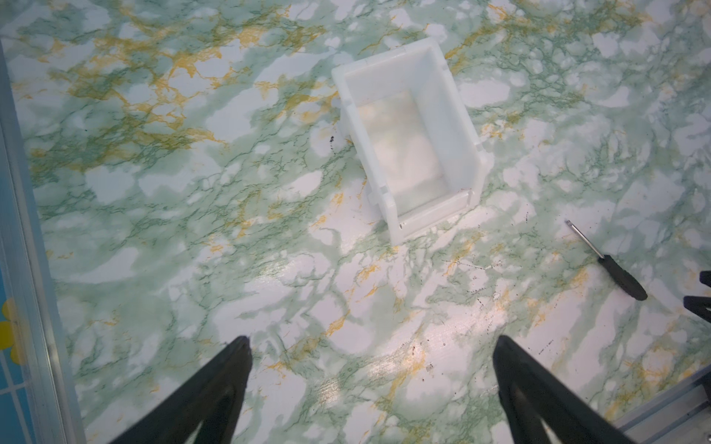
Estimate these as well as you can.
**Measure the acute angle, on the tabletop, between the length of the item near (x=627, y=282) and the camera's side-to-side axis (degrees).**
46

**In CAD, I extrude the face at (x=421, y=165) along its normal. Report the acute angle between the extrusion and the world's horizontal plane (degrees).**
89

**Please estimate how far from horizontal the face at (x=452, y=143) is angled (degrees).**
89

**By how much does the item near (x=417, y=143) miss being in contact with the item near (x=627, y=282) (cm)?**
16.7

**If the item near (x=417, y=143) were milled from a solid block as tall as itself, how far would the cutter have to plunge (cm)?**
7.7

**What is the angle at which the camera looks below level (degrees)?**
84

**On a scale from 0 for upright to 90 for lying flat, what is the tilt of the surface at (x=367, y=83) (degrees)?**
0

